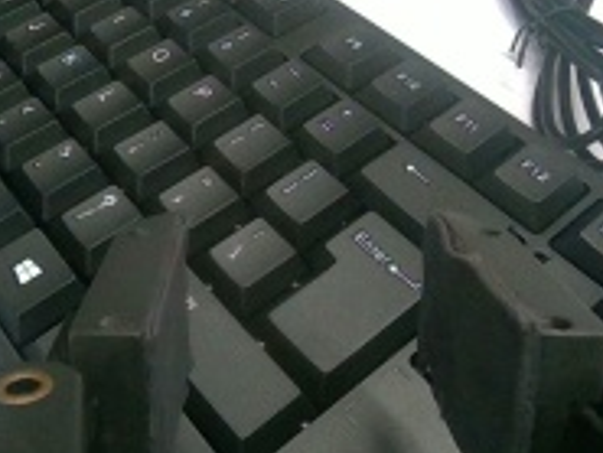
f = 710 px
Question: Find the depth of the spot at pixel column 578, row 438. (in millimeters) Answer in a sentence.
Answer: The spot at pixel column 578, row 438 sits about 73 mm away.

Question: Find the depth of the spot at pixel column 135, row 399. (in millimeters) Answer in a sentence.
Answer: The spot at pixel column 135, row 399 sits about 74 mm away.

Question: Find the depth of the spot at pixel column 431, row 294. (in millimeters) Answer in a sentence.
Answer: The spot at pixel column 431, row 294 sits about 95 mm away.

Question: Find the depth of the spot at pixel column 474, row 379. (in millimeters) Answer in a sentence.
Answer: The spot at pixel column 474, row 379 sits about 84 mm away.

